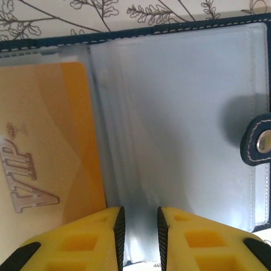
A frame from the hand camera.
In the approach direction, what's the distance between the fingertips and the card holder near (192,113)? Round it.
2 cm
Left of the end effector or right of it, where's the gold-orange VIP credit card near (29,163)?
left
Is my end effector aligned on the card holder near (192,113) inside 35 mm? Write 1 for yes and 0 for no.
0
